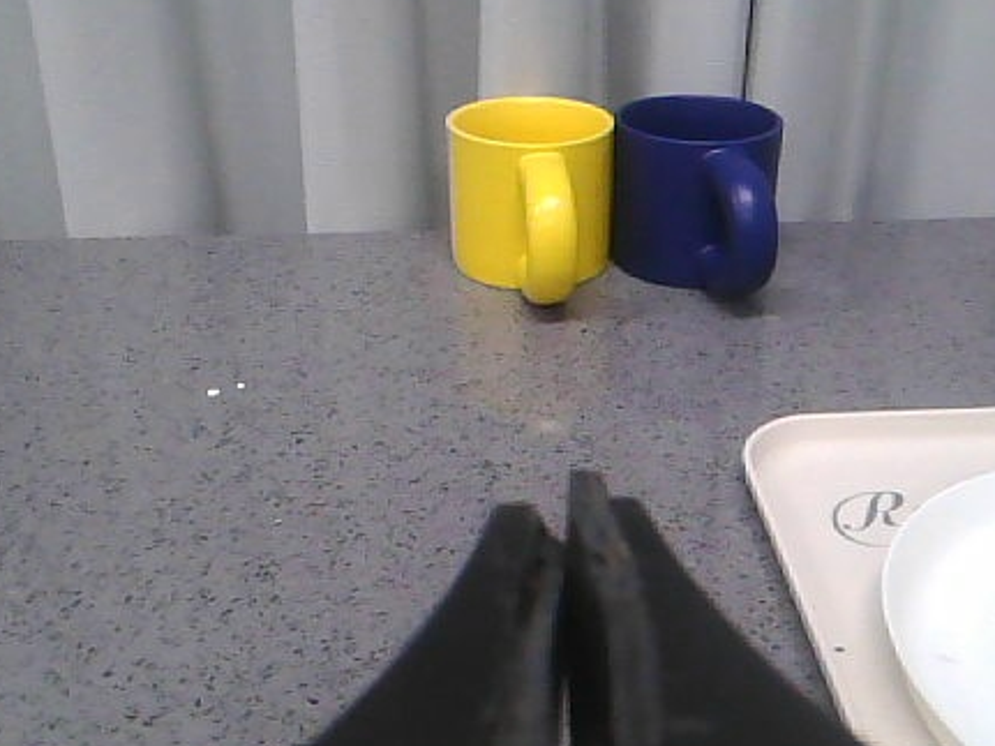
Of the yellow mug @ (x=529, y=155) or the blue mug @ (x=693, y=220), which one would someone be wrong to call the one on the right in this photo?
the yellow mug
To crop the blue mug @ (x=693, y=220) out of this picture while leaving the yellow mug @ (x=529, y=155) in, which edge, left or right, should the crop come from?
right
